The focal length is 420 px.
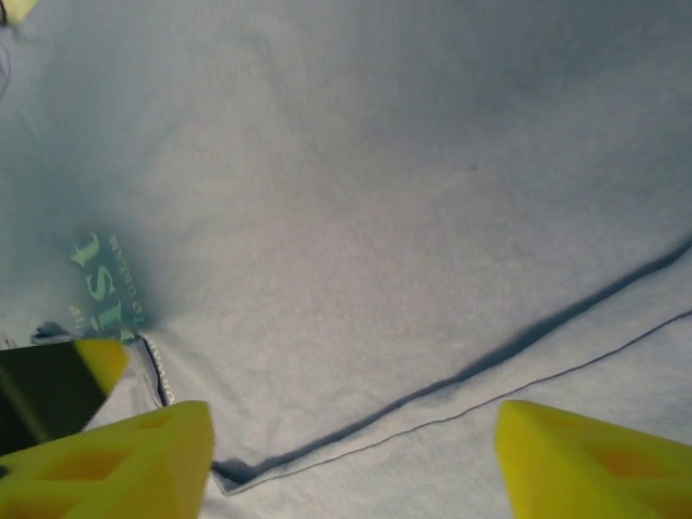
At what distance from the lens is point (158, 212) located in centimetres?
25.7

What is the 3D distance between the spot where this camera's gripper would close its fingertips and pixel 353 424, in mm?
125

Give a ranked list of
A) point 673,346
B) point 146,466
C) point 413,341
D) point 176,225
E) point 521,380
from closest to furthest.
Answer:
point 146,466 < point 673,346 < point 521,380 < point 413,341 < point 176,225

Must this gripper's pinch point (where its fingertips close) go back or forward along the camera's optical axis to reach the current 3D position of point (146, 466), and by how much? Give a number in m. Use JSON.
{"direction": "back", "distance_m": 0.028}

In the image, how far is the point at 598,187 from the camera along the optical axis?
0.138 m

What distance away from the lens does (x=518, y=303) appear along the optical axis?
0.158 m

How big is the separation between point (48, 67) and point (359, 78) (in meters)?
0.252

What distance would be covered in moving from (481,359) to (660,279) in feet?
0.220

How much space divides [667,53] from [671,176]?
0.036 meters

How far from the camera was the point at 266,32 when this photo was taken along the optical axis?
0.195m

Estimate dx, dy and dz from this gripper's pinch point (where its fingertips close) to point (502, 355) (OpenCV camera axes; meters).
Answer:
(0.059, 0.001, 0.072)

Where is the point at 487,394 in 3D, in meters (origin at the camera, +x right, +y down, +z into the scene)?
(0.056, 0.053, 0.171)

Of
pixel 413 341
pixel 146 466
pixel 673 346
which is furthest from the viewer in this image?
pixel 413 341

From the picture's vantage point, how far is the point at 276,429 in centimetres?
23.8

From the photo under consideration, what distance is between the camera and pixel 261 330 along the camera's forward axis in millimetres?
229

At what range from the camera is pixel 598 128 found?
135 mm

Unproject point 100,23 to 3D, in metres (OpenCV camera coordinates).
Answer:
(-0.151, -0.147, 0.255)

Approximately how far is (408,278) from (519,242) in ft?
0.155

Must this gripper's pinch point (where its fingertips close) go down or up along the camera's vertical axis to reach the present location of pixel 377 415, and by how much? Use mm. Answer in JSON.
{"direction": "down", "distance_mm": 37}

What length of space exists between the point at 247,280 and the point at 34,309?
26.9cm

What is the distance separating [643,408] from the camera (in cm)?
14.1

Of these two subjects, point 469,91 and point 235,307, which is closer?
point 469,91

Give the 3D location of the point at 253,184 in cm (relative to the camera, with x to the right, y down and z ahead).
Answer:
(-4.8, -4.0, 21.4)

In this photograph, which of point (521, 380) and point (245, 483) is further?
point (245, 483)

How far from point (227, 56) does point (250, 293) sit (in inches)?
4.76

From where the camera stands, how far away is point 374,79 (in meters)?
0.172
